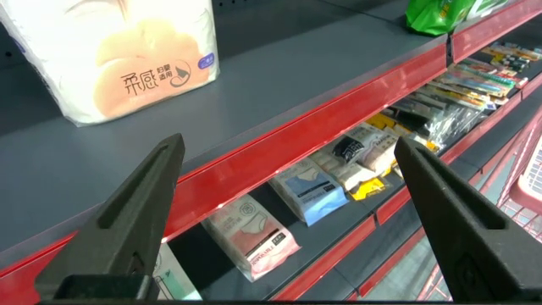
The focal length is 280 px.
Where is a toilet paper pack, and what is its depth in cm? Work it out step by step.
Pixel: (255, 240)
Opposite edges: (228, 254), (272, 216)
Size in the image = sqrt((272 - 228)^2 + (254 - 216)^2) = 58 px
Real size ≈ 12.3 cm
Depth = focal length * real size / size in the image = 280 * 12.3 / 58 = 59.4 cm
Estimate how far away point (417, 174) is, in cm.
11.5
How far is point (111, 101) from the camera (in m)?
0.255
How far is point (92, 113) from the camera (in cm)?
25.4
